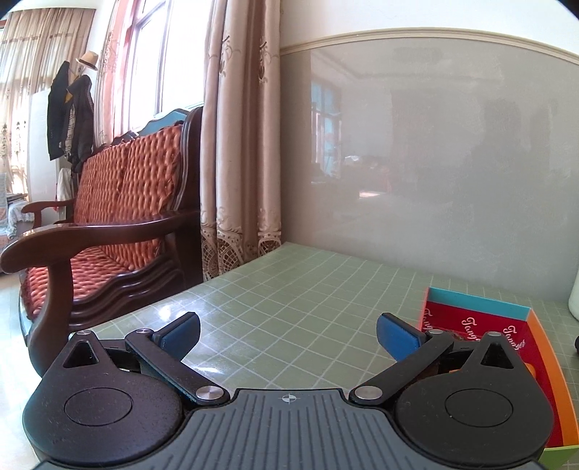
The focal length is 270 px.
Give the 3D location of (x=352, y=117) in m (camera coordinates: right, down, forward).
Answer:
(0.142, -0.301, 0.553)

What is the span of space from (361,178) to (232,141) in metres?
0.308

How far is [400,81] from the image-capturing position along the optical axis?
467mm

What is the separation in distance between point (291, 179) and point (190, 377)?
0.656 metres

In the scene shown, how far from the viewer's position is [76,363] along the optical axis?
65mm

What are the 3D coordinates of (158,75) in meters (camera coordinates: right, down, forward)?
(-0.694, -0.923, 1.093)

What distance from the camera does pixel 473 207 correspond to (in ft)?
1.479

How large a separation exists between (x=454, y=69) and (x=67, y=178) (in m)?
2.388

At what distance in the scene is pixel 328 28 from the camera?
1.679 feet

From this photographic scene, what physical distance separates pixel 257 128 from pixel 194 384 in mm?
644

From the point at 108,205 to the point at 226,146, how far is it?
80.9cm

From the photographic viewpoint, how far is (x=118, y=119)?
1.407 meters

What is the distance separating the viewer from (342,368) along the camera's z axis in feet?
0.852

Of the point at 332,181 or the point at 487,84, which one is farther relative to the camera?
the point at 332,181

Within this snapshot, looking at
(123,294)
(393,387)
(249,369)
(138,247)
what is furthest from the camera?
(138,247)

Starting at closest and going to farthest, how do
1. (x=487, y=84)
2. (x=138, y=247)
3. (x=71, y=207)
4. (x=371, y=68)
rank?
(x=487, y=84) < (x=371, y=68) < (x=138, y=247) < (x=71, y=207)

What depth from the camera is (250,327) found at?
0.329m

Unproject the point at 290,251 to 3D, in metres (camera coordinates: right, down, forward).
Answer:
(0.002, 0.005, 0.601)

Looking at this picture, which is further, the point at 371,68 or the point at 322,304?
the point at 371,68

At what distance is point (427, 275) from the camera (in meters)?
0.484

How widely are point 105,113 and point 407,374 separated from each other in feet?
6.556

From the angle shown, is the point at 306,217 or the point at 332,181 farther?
the point at 306,217

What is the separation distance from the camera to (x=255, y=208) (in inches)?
26.73
